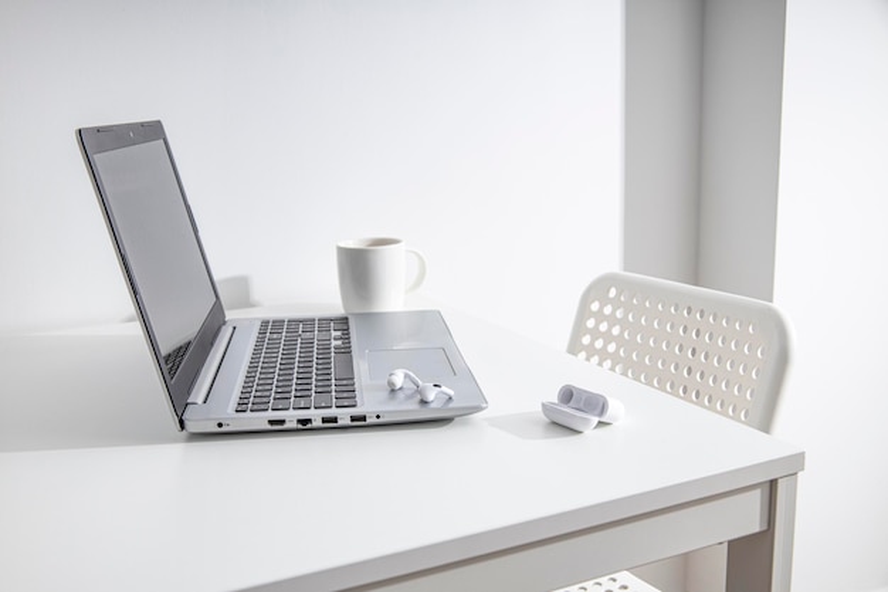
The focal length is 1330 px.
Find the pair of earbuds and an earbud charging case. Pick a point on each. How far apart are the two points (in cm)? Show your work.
Pair of earbuds: at (420, 385), depth ≈ 109.2 cm
Earbud charging case: at (582, 409), depth ≈ 107.0 cm
Difference in the image plane ≈ 13.2 cm
Depth difference = 109.2 - 107.0 = 2.2 cm
Straight-line distance = sqrt(difference in the image plane^2 + depth difference^2) = sqrt(13.2^2 + 2.2^2) = 13.4 cm
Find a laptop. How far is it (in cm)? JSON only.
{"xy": [261, 348], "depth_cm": 123.8}
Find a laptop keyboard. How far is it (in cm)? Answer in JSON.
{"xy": [300, 366], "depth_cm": 117.2}
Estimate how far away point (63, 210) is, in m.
1.41
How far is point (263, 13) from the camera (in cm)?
147.4
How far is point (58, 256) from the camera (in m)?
1.42
